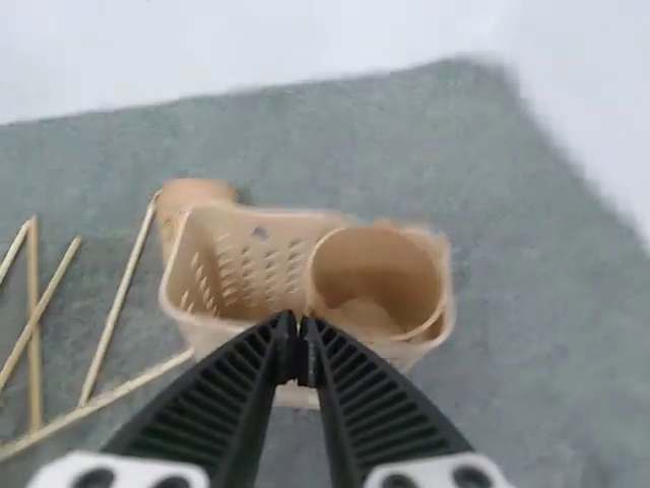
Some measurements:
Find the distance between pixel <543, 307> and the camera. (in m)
roughly 0.427 m
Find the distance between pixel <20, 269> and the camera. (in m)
roughly 0.390 m
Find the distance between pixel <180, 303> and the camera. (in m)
roughly 0.247 m
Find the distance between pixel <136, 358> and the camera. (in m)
roughly 0.360 m
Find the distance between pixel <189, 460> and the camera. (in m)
roughly 0.079 m
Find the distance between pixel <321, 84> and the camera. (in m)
roughly 0.572 m
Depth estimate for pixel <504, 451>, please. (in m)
roughly 0.354 m
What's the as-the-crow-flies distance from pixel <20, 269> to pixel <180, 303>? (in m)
roughly 0.233 m
